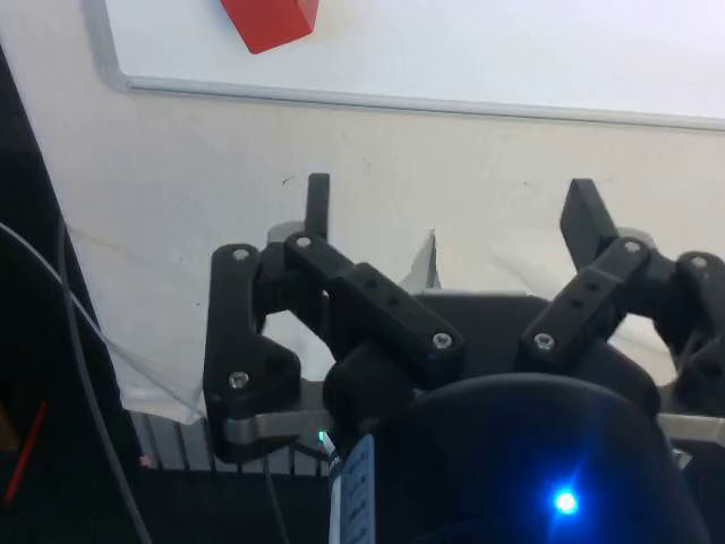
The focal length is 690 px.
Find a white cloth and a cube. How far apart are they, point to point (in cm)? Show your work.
White cloth: at (205, 227), depth ≈ 70.2 cm
Cube: at (273, 23), depth ≈ 47.9 cm
Difference in the image plane ≈ 15.7 cm
Depth difference = 70.2 - 47.9 = 22.3 cm
Distance = sqrt(difference in the image plane^2 + depth difference^2) = sqrt(15.7^2 + 22.3^2) = 27.3 cm
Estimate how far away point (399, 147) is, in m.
0.625
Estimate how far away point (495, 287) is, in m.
0.749
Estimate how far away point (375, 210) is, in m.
0.678
